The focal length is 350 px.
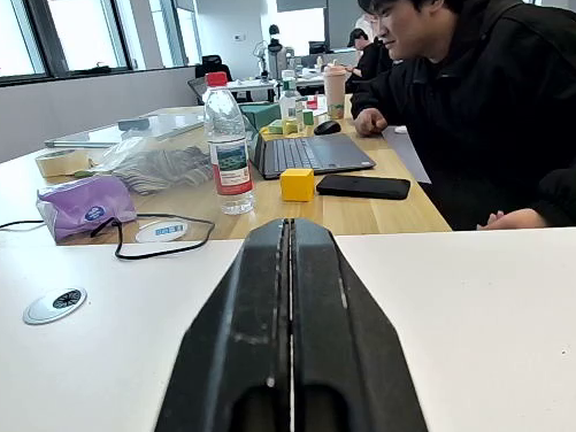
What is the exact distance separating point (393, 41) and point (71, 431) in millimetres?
922

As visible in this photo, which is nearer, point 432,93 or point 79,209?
point 79,209

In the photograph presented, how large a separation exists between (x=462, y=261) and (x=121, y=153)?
2.583ft

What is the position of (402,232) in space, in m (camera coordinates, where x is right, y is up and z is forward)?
(0.159, -0.023, 0.483)

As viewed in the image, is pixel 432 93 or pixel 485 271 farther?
pixel 432 93

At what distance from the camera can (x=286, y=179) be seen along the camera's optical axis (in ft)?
2.003

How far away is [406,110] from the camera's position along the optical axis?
3.321ft

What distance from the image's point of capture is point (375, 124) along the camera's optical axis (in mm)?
1014

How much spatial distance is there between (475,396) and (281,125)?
40.18 inches

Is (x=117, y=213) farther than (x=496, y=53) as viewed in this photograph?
No

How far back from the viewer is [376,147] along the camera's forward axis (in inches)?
35.98

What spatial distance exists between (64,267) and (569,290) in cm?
55.8

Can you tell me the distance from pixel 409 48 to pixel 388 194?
45.8 cm

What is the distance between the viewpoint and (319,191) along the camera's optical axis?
2.127ft

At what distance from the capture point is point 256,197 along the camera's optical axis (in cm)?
65.7

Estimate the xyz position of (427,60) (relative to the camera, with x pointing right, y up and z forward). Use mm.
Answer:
(355, 398, 895)

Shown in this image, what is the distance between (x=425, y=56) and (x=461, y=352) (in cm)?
81.6

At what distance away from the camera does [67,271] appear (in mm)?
433

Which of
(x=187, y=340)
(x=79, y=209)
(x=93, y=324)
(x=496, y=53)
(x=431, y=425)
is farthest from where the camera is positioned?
(x=496, y=53)

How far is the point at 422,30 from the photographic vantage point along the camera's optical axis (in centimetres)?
81.4

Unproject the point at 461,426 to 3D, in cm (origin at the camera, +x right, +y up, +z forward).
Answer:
(10.8, -13.2, 22.0)

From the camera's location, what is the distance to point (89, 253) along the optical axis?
0.472m

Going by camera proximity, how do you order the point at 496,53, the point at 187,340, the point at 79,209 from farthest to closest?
the point at 496,53 → the point at 79,209 → the point at 187,340
